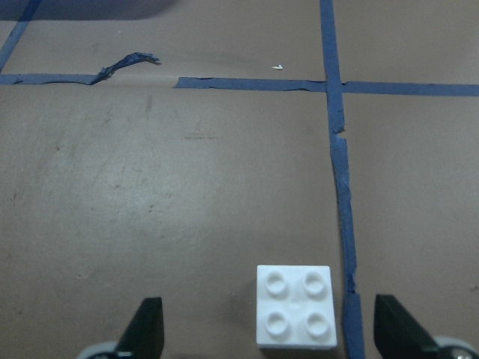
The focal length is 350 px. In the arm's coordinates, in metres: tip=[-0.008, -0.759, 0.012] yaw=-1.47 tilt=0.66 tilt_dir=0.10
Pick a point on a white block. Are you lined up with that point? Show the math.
White block: pixel (295, 308)
Spot straight below the gripper: (266, 304)
Gap right in the picture ≈ 0.011 m
Gap up in the picture ≈ -0.005 m
Picture right, in the arm's axes = (cos(yaw), sin(yaw)) = (cos(-1.47), sin(-1.47)) = (0.101, -0.995)
Picture up, in the arm's axes = (-sin(yaw), cos(yaw)) = (0.995, 0.101)
Move = gap right × picture right + gap up × picture up = 0.011 × (0.101, -0.995) + (-0.005) × (0.995, 0.101) = (-0.004, -0.011) m
Goal = tip + move = (-0.008, -0.759) + (-0.004, -0.011) = (-0.012, -0.770) m
Distance to move = √((-0.004)² + (-0.011)²) = 0.012 m
Lined up (within 0.02 m)? 0.012 < 0.02, so yes
